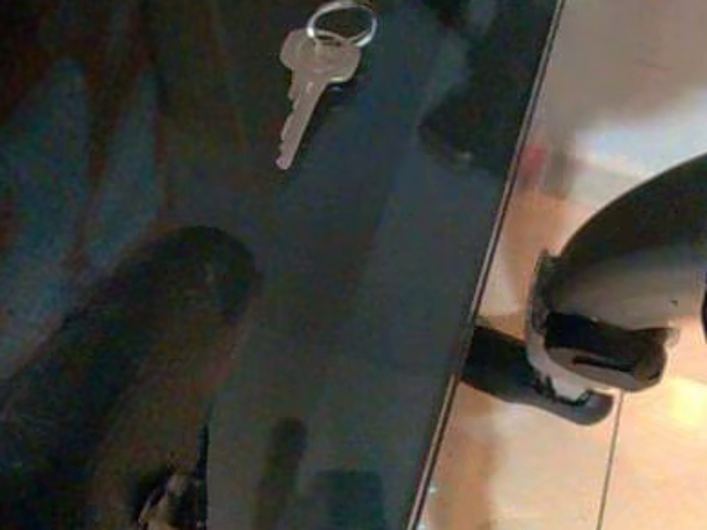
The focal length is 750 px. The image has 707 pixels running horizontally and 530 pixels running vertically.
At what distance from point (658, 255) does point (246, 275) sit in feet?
1.112

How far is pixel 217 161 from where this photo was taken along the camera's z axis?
25.1 cm

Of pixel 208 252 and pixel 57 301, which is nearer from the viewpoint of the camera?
pixel 208 252

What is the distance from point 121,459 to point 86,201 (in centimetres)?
19.3

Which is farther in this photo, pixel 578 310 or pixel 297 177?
pixel 578 310

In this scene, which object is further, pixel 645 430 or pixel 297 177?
pixel 645 430

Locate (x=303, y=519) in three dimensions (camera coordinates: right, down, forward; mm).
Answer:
(-14, 74, 224)

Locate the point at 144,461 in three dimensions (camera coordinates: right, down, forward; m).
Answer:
(-0.020, 0.019, 0.074)

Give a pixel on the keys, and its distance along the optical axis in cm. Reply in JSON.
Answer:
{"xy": [314, 70], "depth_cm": 25.7}

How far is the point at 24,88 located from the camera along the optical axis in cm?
25.6

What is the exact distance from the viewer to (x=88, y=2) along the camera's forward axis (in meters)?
0.265

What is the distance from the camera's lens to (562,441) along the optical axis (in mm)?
922

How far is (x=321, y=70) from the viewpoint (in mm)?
257

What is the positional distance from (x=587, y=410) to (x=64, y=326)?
2.787 ft

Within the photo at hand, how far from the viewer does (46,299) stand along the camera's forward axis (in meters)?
0.239

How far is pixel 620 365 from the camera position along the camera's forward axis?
1.713ft

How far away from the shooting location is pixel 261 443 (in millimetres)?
229

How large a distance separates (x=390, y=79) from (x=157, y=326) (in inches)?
7.94
